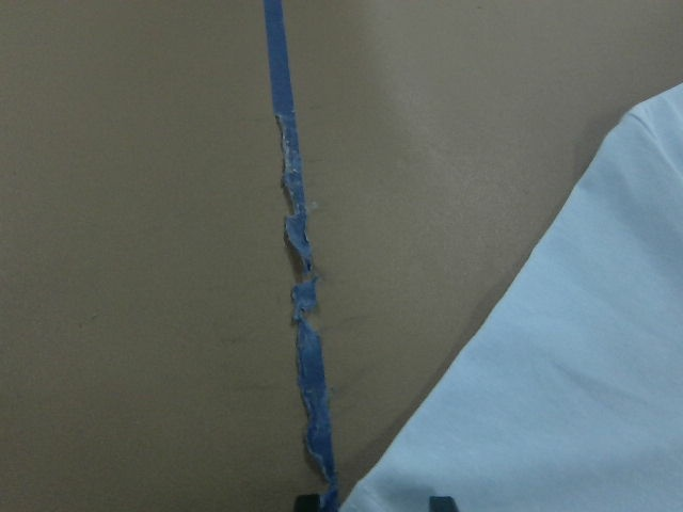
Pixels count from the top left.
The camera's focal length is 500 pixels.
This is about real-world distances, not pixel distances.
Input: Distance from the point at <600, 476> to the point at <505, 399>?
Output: 3.9 centimeters
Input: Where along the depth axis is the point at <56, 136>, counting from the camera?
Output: 21.8 centimeters
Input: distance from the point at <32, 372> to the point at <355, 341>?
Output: 11.2 centimeters
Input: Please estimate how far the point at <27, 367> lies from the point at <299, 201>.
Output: 11.7 centimeters
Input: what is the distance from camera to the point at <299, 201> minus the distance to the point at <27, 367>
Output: 4.4 centimeters
